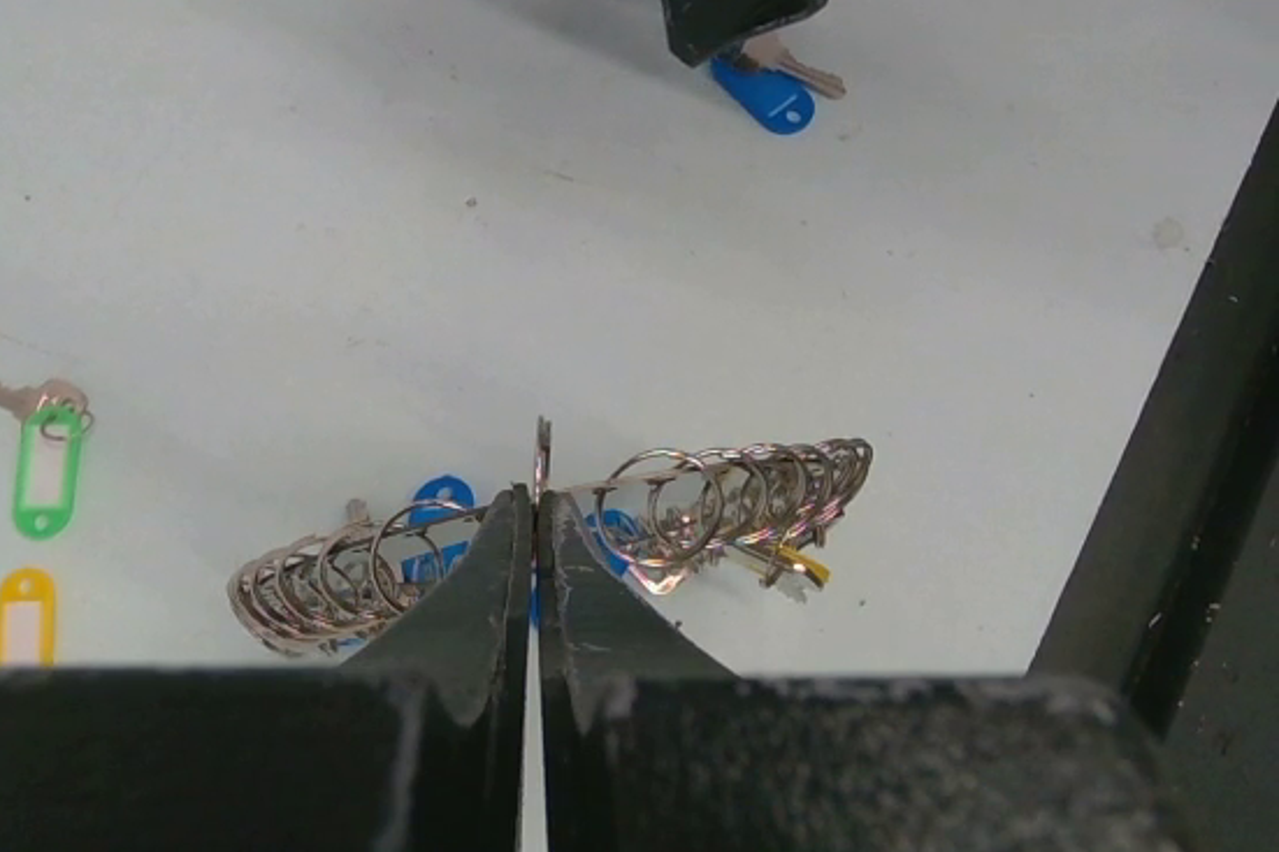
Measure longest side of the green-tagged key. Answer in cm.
4.9cm
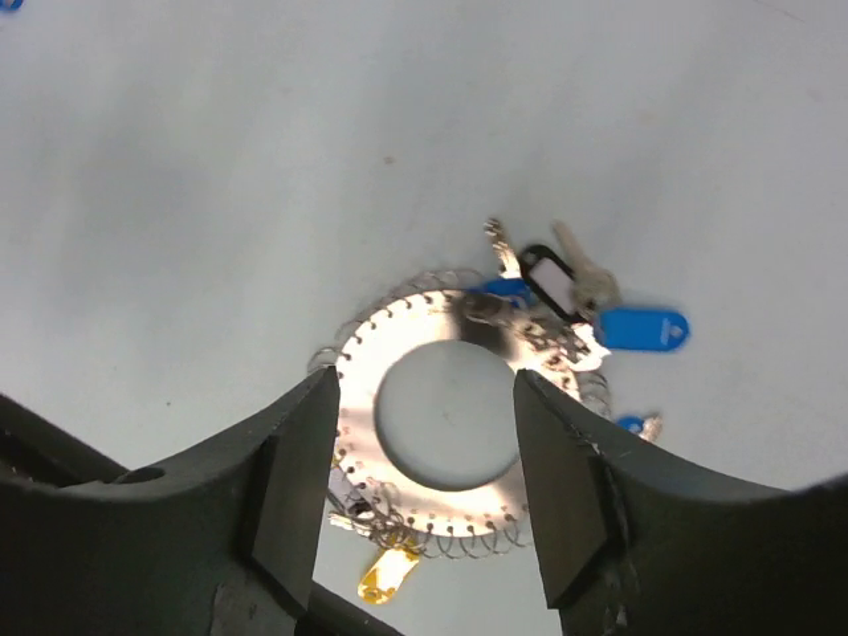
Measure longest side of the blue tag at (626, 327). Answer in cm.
4.6cm
